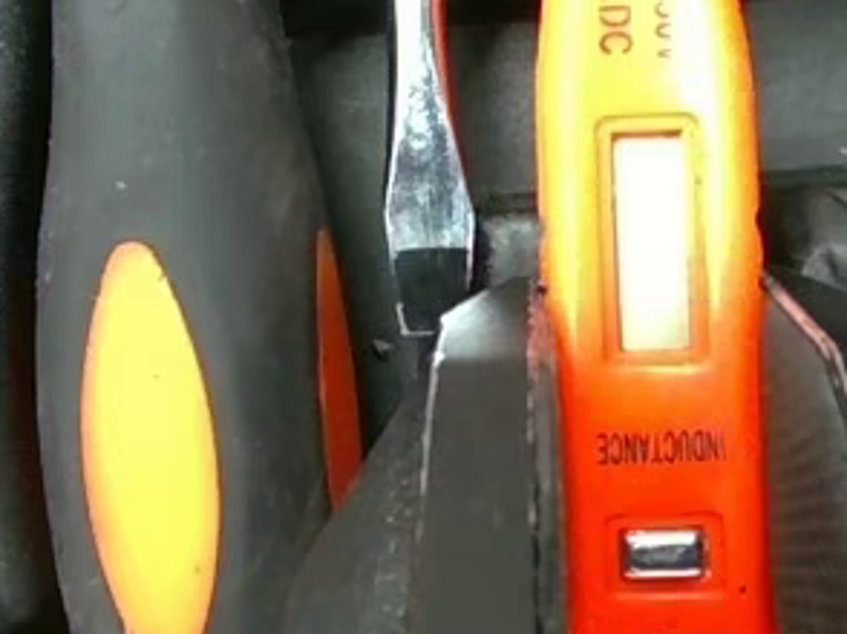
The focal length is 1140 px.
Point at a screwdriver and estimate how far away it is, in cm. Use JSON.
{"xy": [157, 399], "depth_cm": 9.1}
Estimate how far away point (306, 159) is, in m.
0.099
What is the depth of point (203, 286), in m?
0.092
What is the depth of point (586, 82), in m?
0.094
